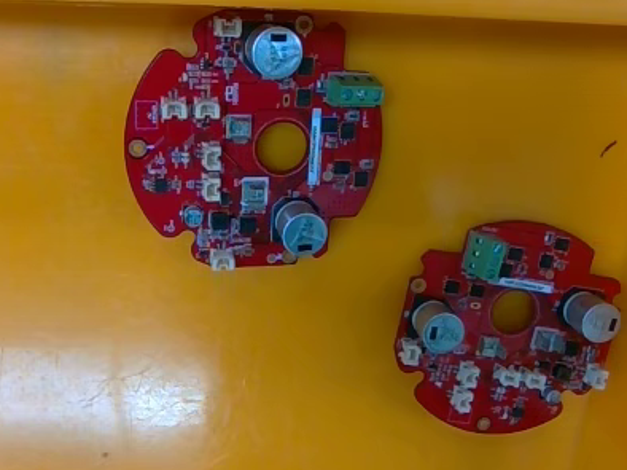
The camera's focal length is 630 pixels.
To grasp the circuit board at (447, 324), what opening width is needed?
A) 8.6 cm
B) 17.4 cm
A) 8.6 cm
